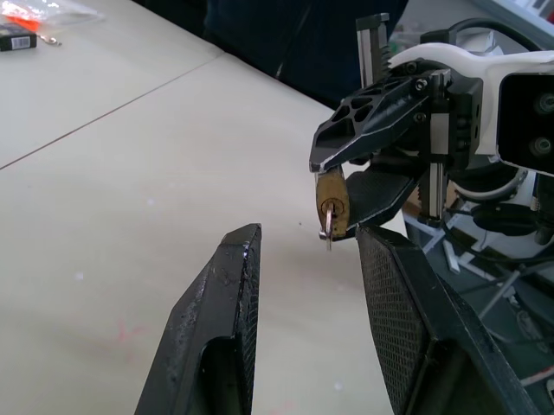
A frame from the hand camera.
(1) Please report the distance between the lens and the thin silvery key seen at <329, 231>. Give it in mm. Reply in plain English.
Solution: In camera coordinates, the thin silvery key seen at <329, 231> has a depth of 118 mm.
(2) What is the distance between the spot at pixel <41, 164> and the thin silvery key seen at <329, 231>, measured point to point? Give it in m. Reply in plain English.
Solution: From the spot at pixel <41, 164> to the thin silvery key seen at <329, 231> it is 0.250 m.
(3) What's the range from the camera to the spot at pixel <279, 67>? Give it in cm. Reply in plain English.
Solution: The camera sees the spot at pixel <279, 67> at a depth of 69.9 cm.
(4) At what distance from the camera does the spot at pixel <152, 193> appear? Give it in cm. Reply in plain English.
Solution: Seen from the camera, the spot at pixel <152, 193> lies at a depth of 29.3 cm.
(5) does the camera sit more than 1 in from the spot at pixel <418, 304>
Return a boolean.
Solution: True
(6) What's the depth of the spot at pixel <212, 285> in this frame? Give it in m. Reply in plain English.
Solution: The camera sees the spot at pixel <212, 285> at a depth of 0.069 m.
